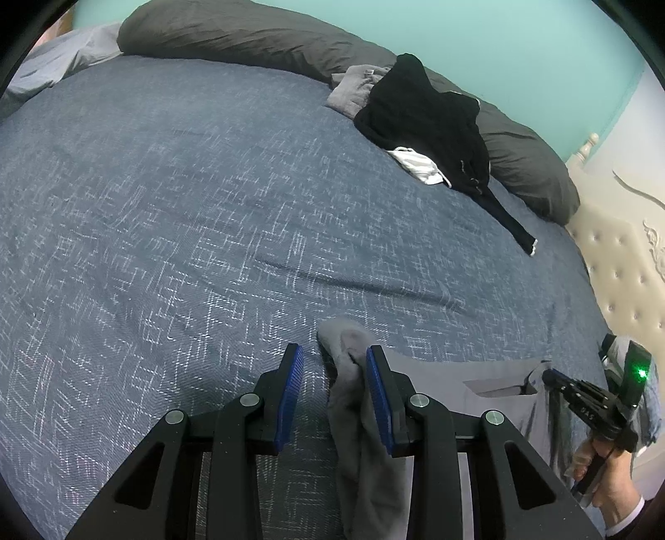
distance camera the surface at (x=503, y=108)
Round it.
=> about 27 inches
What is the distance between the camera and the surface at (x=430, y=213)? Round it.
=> about 13 inches
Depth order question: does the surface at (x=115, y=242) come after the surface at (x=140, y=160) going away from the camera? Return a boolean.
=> false
